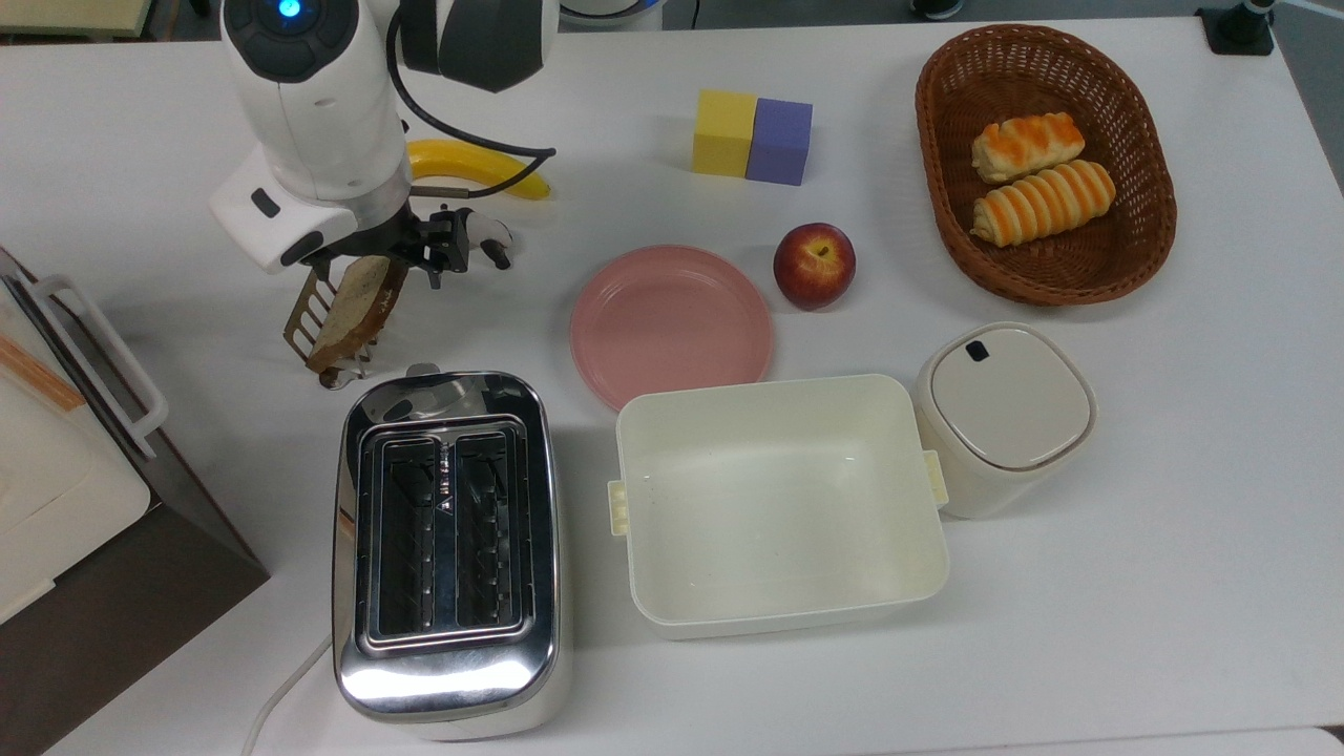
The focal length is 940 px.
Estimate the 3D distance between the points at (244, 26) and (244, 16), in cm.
0.5
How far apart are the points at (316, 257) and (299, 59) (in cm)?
29.4
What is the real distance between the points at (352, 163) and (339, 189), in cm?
3.0
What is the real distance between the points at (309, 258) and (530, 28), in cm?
30.5
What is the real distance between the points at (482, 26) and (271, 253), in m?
0.200
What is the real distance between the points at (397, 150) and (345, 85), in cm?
9.8
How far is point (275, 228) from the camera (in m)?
0.602
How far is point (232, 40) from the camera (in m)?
0.484
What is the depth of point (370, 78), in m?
0.516
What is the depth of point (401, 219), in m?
0.684
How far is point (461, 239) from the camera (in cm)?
75.7
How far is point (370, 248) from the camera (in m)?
0.683
